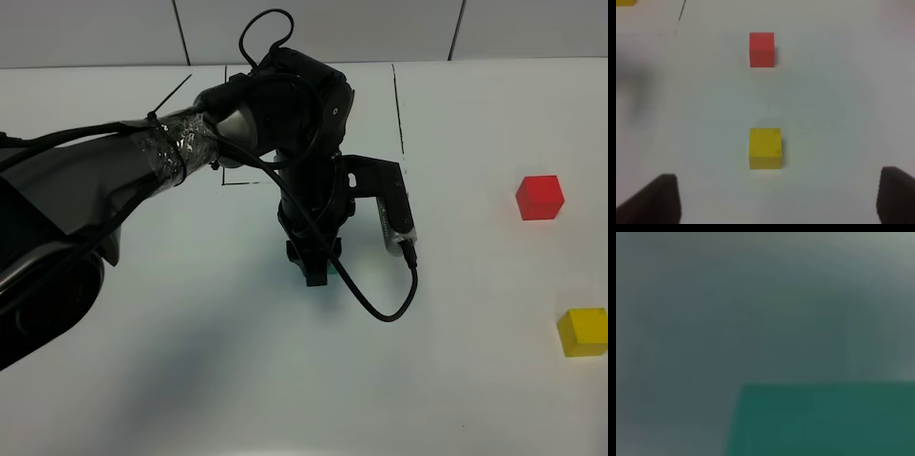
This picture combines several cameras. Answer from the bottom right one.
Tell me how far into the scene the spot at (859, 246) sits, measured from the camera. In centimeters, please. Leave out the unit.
14.5
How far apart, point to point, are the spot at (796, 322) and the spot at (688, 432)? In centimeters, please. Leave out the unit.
3.7
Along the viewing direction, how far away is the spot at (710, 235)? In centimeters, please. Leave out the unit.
14.6
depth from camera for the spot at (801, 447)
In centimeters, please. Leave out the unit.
9.6
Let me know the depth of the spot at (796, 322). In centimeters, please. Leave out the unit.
15.2
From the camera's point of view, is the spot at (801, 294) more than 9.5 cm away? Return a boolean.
true
